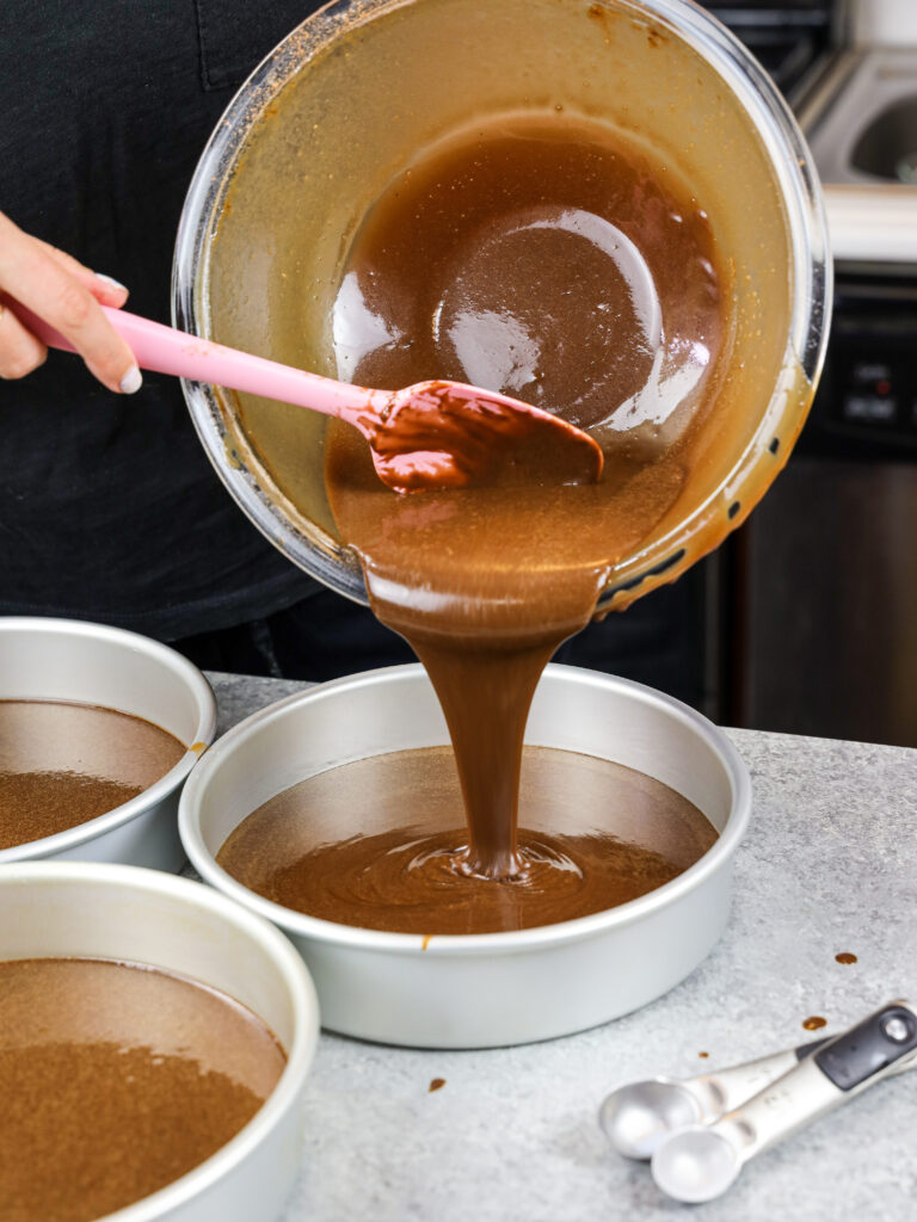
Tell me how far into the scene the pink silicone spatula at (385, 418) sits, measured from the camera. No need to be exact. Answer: Roughly 81 cm
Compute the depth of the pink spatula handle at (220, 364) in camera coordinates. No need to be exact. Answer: Roughly 79 cm
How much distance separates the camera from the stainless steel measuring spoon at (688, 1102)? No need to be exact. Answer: Roughly 71 cm
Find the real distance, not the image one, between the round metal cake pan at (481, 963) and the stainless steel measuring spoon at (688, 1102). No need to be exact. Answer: Roughly 8 cm
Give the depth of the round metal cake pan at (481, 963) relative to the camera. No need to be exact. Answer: Roughly 73 cm
